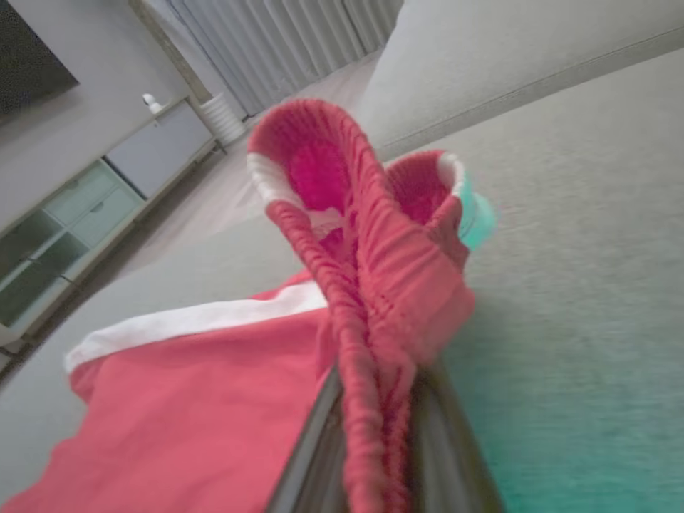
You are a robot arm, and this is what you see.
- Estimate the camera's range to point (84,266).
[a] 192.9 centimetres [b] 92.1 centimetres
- [a] 192.9 centimetres
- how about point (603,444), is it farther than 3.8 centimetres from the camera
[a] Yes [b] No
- [a] Yes
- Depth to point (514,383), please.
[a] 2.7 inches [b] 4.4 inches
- [b] 4.4 inches
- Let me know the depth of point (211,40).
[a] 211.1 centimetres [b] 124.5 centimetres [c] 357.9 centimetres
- [c] 357.9 centimetres
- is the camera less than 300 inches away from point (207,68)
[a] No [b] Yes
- [b] Yes
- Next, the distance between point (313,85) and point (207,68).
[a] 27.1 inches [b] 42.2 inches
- [b] 42.2 inches
